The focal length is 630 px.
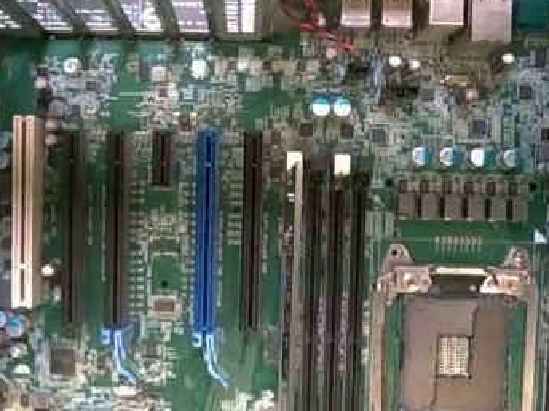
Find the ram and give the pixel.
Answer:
[296,276]

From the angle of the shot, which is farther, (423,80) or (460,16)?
(423,80)

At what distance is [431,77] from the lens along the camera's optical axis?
297 millimetres

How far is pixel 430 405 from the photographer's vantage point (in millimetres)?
291

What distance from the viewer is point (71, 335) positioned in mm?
286

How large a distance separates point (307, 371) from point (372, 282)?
0.051 metres

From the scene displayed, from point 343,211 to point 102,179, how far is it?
0.367ft

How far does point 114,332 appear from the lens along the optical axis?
0.925 feet

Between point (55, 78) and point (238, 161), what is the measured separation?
93 mm

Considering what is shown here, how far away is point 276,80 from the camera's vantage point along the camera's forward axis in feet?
0.965

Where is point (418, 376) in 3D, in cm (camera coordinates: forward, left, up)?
(29.1, -6.7, -8.0)

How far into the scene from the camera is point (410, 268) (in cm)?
28.9

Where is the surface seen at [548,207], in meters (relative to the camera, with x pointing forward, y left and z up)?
(0.298, -0.126, -0.002)

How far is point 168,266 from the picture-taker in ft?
0.949

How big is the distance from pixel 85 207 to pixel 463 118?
0.179m

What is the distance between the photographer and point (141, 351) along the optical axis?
28.7 centimetres

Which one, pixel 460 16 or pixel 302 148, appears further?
pixel 302 148
